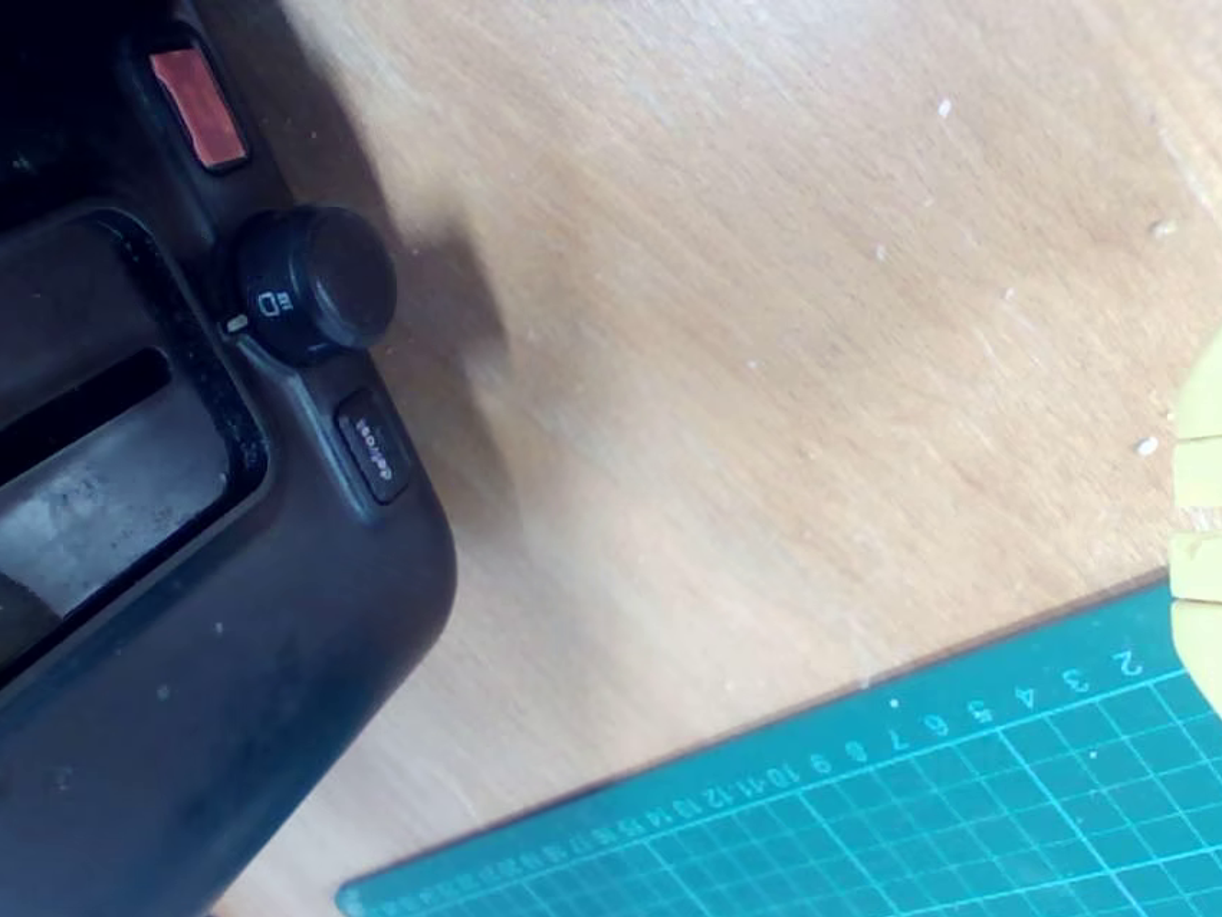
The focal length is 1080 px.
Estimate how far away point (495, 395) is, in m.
0.330
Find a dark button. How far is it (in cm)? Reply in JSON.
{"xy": [374, 446], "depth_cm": 29.1}
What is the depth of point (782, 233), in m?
0.266
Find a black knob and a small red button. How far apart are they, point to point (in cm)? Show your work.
Black knob: pixel (315, 285), depth ≈ 25.0 cm
Small red button: pixel (197, 104), depth ≈ 25.4 cm
Offset in the image plane ≈ 5.1 cm
Depth offset = 25.4 - 25.0 = 0.4 cm
Total distance = sqrt(offset in the image plane^2 + depth offset^2) = sqrt(5.1^2 + 0.4^2) = 5.1 cm
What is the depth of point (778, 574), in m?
0.320
